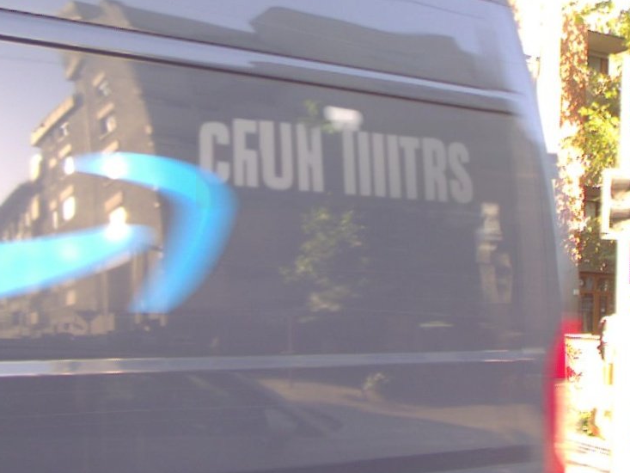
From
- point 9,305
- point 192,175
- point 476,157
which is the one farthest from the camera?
point 476,157

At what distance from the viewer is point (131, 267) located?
1808 mm

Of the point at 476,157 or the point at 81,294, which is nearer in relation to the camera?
the point at 81,294

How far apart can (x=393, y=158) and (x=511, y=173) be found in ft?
1.25

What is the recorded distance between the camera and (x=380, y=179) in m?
2.23

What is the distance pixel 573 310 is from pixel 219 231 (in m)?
1.18

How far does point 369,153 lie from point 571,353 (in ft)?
2.89

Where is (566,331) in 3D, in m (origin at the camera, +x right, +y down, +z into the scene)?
(0.74, 0.27, 2.53)

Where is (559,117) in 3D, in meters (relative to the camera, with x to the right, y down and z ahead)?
(0.73, -0.34, 2.61)

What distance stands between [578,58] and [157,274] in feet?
5.18

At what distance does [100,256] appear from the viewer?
5.87ft

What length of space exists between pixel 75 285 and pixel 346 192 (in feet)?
2.35

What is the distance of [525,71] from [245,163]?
1015mm

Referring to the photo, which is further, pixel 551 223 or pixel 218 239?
pixel 551 223

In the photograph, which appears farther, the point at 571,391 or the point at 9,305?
the point at 571,391

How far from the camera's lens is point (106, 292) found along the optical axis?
179cm

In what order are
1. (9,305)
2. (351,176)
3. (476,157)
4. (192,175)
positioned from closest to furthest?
(9,305) → (192,175) → (351,176) → (476,157)

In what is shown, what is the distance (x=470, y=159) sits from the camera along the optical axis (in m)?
2.38

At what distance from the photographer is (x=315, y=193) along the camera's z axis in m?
2.11

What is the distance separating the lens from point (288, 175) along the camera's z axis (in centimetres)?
208

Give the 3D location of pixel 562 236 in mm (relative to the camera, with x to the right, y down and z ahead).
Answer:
(746, 5, 2601)

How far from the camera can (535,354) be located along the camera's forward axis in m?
2.46

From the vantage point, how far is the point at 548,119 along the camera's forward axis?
2.57m
